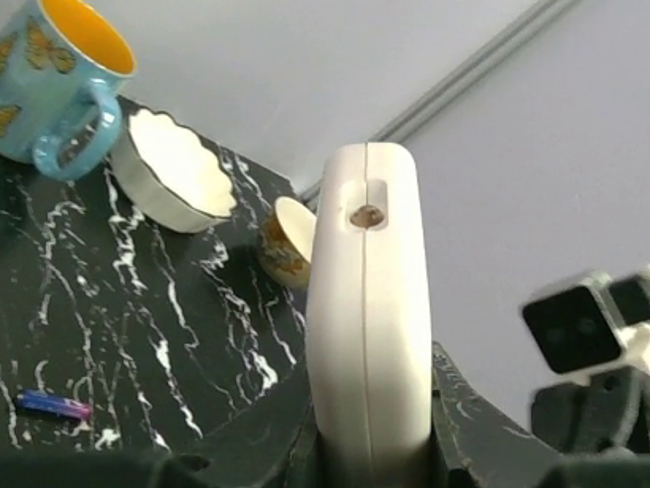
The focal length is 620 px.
Prompt: Please tell me the depth of the remote control at pixel [367, 287] as seen from the camera. Measure in meters. No need to be exact.
Response: Depth: 0.08m.

Prompt: Measure the straight-line distance from the worktop at pixel [5, 301] to the remote control at pixel [367, 287]. Measure in meters. No need to be exact.
Response: Looks like 0.41m.

Prompt: Okay, the point at [251, 438] versus the worktop at pixel [5, 301]: which one's closer to the camera?
Response: Looks like the point at [251, 438].

Prompt: The point at [346, 102] vs the point at [401, 387], which is nearer the lens?
Response: It's the point at [401, 387].

Prompt: I'm wondering how far the point at [401, 387] is from the point at [148, 376]. Measure in meters. No need to be exact.
Response: They're about 0.44m apart.

Prompt: Estimate how far the point at [84, 343] lies from the point at [346, 102] in the physical scene. Measure in meters. No need to be exact.
Response: I'd say 0.55m.

